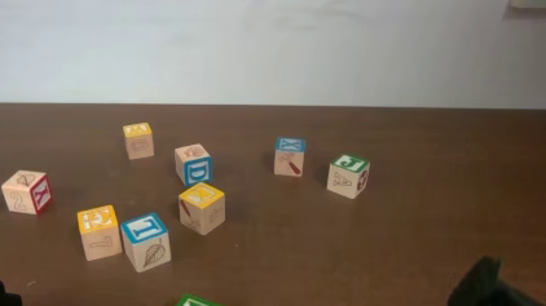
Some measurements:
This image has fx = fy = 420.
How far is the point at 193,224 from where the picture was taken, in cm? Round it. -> 37
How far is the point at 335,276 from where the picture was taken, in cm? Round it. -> 34
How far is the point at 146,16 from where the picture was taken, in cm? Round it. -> 56
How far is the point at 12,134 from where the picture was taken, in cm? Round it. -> 51
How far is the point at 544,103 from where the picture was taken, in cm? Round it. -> 66
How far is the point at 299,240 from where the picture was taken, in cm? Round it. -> 37
